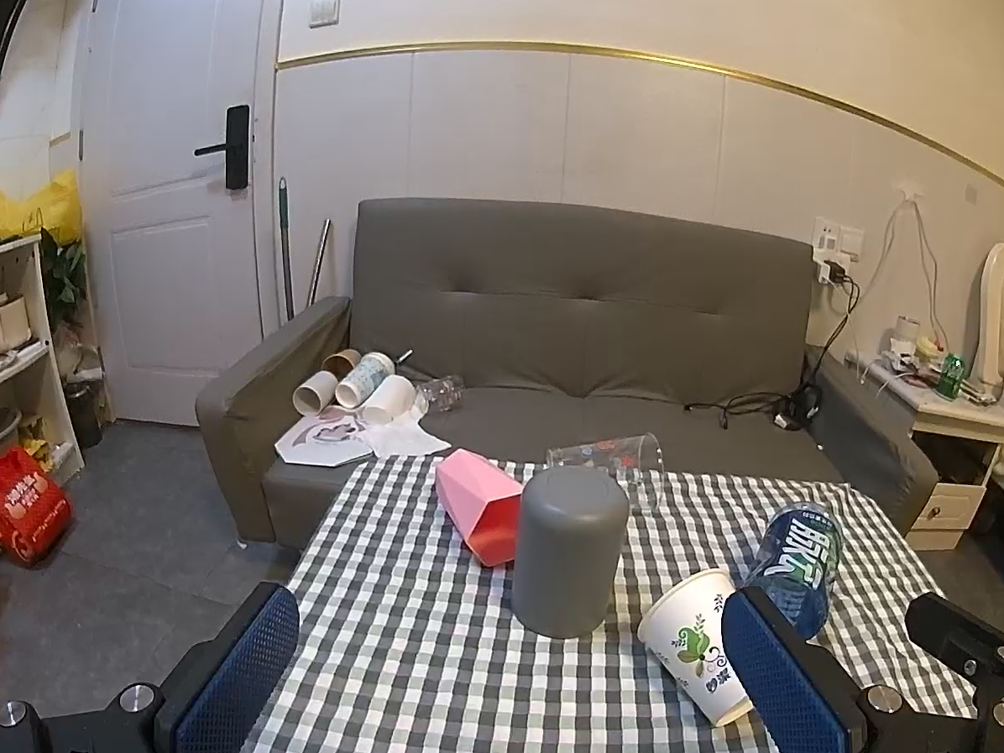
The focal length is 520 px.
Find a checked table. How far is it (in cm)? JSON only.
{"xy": [445, 750], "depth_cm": 25.0}
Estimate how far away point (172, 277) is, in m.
1.344
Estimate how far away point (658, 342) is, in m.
1.178
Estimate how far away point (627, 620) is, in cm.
34.8
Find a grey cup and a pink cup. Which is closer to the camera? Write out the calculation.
Grey cup: at (571, 548), depth ≈ 29.8 cm
Pink cup: at (483, 506), depth ≈ 37.3 cm
Comparison: 29.8 < 37.3
Answer: grey cup
